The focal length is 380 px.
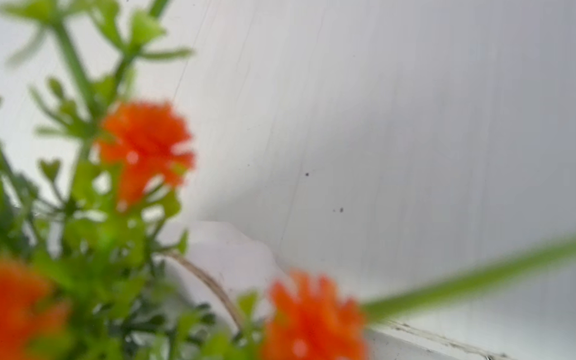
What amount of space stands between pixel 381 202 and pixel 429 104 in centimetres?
5.1

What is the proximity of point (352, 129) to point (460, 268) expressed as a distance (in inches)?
2.90

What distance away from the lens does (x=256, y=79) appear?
213 mm

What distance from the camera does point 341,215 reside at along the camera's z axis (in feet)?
0.576

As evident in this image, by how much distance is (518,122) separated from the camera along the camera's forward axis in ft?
0.572

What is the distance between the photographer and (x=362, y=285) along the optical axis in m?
0.163

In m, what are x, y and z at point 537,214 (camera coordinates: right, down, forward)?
(0.097, 0.013, 0.160)

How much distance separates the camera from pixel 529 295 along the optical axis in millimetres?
151

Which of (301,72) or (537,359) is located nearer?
(537,359)

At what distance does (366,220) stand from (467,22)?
10.7cm

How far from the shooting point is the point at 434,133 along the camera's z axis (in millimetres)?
180

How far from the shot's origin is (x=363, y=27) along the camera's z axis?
0.209 m

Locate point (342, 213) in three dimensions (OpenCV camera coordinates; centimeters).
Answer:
(2.4, 1.4, 17.6)

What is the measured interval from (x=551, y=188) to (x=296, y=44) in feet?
0.444

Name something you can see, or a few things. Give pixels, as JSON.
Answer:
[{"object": "pot", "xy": [229, 249]}]

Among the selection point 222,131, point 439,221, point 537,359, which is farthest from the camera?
point 222,131

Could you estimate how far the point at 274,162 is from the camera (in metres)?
0.193

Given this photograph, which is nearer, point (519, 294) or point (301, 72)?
point (519, 294)
